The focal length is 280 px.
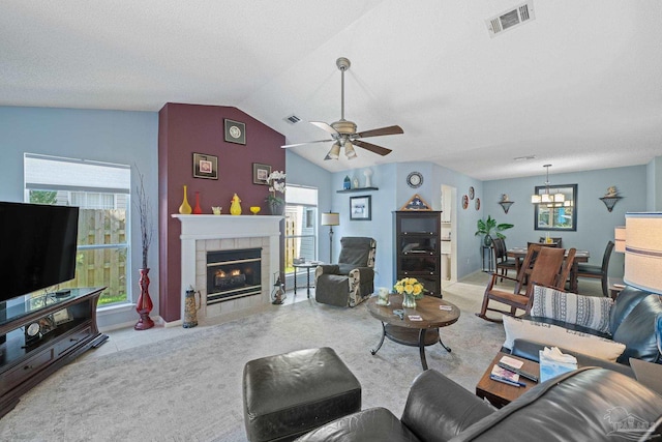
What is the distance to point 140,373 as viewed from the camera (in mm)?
2467

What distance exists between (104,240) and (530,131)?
5716 millimetres

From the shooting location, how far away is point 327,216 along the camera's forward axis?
5414 mm

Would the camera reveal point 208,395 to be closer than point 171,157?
Yes

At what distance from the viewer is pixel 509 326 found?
6.34ft

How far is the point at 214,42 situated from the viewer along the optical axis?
241cm

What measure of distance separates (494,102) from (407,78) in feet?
3.61

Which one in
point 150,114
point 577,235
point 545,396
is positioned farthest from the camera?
point 577,235

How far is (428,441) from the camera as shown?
3.84 ft

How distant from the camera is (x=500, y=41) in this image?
2428 mm

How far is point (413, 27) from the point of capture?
2.40m

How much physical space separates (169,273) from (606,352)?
422cm

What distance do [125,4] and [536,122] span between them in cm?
427

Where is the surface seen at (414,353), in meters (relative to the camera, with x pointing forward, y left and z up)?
(2.86, -0.86, -1.36)

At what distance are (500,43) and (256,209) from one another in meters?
3.53

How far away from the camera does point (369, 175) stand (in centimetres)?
555

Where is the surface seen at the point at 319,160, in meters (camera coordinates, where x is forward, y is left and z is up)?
(5.74, 0.25, 1.24)

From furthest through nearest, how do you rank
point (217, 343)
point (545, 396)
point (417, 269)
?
point (417, 269) > point (217, 343) > point (545, 396)

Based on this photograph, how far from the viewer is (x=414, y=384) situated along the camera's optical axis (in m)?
1.35

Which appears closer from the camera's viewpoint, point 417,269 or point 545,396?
point 545,396

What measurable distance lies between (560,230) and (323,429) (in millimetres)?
7865

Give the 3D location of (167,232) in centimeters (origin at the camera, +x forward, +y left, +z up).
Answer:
(359, 212, -15)

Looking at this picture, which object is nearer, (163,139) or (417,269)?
(163,139)
